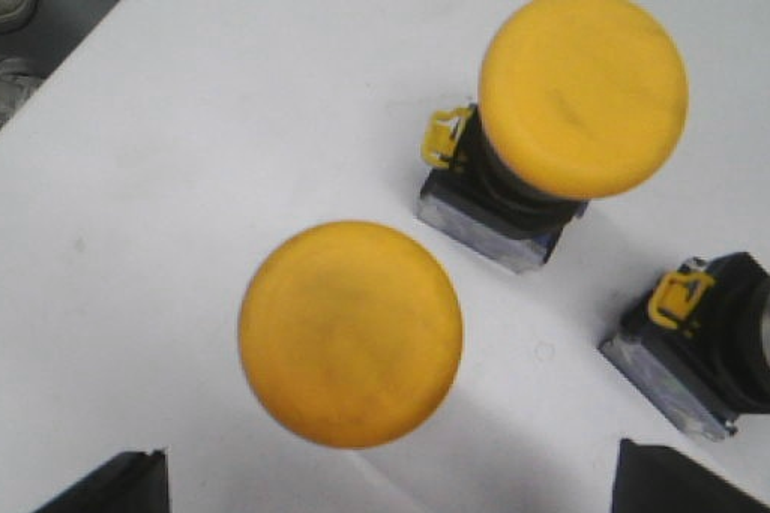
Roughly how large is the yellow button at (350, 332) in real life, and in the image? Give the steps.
Actual size ≈ 3.8 cm
Opposite edges: (350, 222), (350, 446)
Apparent size = 446 - 222 = 224 px
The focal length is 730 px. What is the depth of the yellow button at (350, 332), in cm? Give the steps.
Distance = focal length × actual size / apparent size = 730 × 3.8 / 224 = 12.4 cm
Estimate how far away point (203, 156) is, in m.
0.199
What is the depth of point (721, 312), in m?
0.163
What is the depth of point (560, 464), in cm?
19.9
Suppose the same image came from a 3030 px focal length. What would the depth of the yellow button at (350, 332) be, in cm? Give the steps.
Distance = focal length × actual size / apparent size = 3030 × 3.8 / 224 = 51.4 cm
